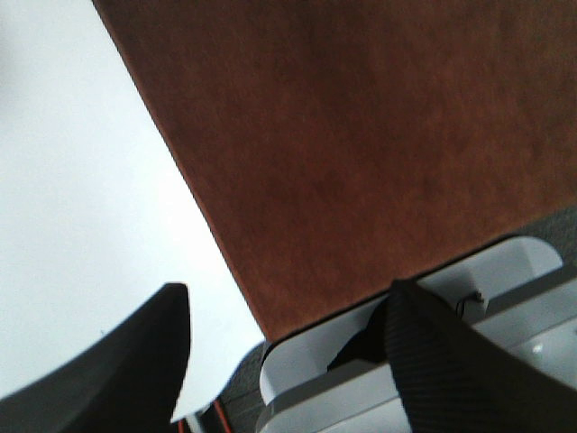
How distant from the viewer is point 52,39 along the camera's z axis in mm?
283

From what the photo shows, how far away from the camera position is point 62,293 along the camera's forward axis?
0.300 meters

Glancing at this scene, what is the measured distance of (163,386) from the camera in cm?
9.8

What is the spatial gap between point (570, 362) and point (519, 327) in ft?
0.210

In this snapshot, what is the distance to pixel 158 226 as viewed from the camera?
29.6 centimetres

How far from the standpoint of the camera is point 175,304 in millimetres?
104

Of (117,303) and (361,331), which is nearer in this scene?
(117,303)

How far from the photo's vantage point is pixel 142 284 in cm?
30.0

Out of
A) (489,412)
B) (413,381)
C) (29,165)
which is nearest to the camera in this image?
(489,412)

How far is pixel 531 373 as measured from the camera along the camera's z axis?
2.97 inches

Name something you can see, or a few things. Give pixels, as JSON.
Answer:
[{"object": "towel", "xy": [361, 153]}]

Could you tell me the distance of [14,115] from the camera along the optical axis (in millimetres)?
289

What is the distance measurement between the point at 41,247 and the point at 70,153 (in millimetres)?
66

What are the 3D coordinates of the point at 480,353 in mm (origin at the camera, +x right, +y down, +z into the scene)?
(35, 29, 82)

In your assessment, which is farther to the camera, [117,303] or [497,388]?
[117,303]

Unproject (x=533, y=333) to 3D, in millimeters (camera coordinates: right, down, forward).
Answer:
(274, 151, 499)

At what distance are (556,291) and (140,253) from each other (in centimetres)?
45.0

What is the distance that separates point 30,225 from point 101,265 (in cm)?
5.3
